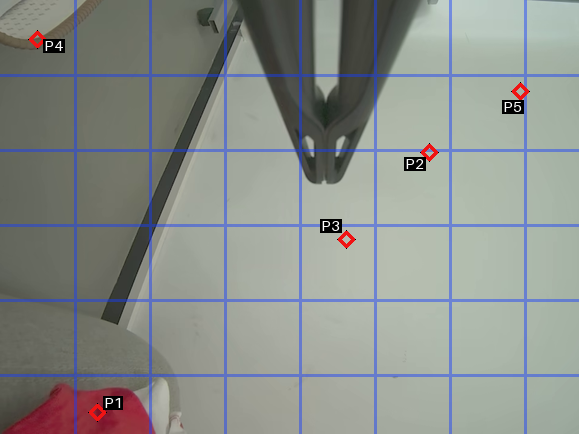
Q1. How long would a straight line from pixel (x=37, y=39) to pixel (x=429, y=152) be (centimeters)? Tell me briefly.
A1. Around 74.2 centimetres, point to point.

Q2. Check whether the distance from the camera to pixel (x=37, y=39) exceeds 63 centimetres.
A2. No.

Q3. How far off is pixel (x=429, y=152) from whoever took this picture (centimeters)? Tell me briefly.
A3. 70.3 centimetres, roughly.

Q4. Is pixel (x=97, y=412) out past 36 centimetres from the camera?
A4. No.

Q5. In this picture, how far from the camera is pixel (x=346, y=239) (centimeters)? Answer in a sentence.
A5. I'd estimate 64.2 centimetres.

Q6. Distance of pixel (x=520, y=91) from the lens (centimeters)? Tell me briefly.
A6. Approximately 73.4 centimetres.

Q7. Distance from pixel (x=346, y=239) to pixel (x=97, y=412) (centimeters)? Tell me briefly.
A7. Around 51.8 centimetres.

